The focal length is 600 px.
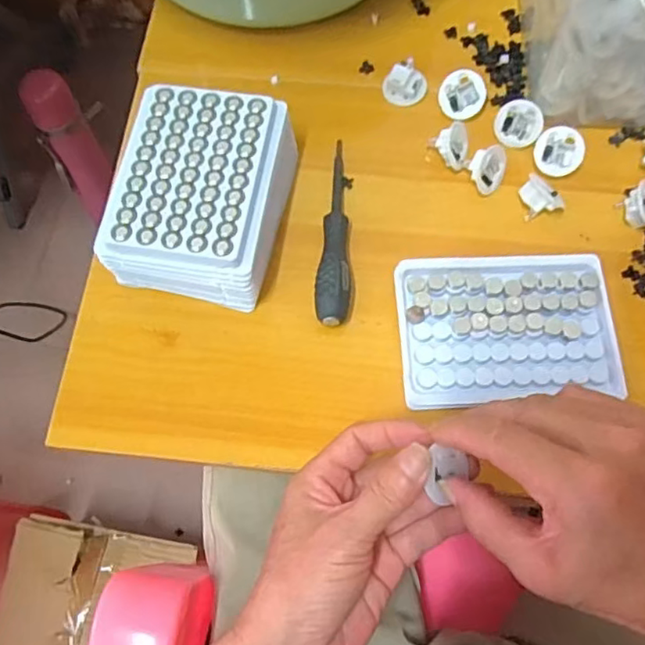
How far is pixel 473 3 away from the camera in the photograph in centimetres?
48.2

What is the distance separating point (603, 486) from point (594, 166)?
0.278m

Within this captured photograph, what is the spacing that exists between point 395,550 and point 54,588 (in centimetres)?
45.5

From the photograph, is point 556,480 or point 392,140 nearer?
point 556,480

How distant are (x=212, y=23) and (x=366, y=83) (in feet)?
0.423

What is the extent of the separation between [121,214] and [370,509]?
0.220 meters

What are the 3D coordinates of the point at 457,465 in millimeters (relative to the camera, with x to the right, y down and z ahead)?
(71, 75, 314)

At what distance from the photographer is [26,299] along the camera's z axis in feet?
3.079

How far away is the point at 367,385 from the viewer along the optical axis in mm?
378

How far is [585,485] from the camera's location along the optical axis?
0.235 meters

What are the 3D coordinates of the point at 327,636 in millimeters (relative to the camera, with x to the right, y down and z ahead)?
(2, 152, 283)

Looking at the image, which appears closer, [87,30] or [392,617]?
[392,617]

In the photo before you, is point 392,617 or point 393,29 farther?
point 393,29

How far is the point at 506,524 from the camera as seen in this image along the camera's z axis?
27.1 cm

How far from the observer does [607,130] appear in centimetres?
44.0

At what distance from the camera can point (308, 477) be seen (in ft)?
1.048

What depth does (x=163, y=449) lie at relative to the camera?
1.171 feet

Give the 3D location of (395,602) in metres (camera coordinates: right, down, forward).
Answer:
(0.051, 0.198, 0.416)

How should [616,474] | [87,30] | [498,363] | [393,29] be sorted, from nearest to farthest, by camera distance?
1. [616,474]
2. [498,363]
3. [393,29]
4. [87,30]

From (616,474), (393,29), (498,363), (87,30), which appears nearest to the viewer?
(616,474)

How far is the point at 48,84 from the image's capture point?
701mm

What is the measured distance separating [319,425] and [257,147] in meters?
0.176

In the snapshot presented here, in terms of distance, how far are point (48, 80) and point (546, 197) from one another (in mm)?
585
